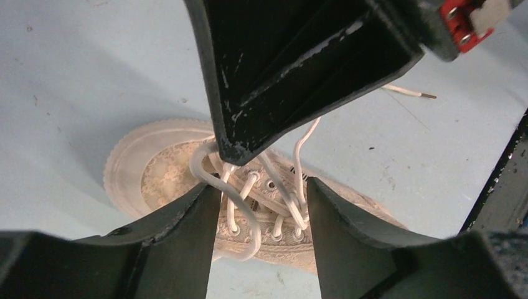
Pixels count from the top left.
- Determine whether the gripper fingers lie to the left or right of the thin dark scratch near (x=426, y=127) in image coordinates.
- Left
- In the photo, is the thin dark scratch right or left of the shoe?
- Right
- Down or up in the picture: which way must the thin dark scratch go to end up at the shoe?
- Down
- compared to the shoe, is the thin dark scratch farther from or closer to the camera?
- Farther
